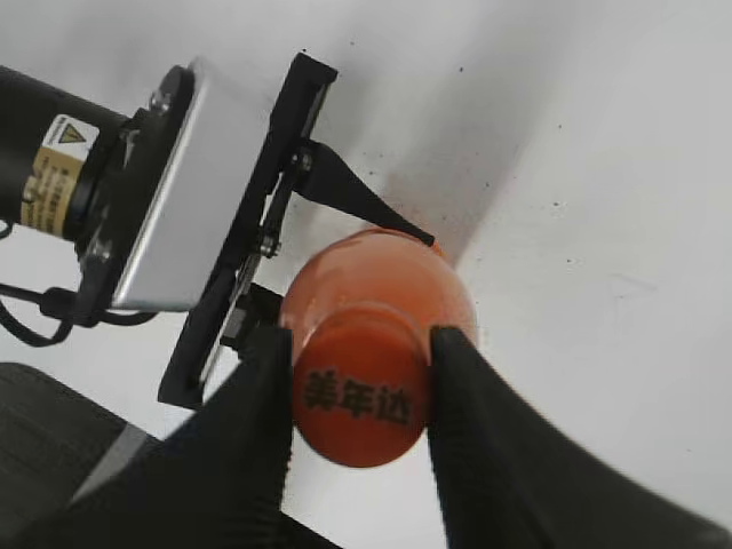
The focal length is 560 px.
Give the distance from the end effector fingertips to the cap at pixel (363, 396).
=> Roughly 0.9 cm.
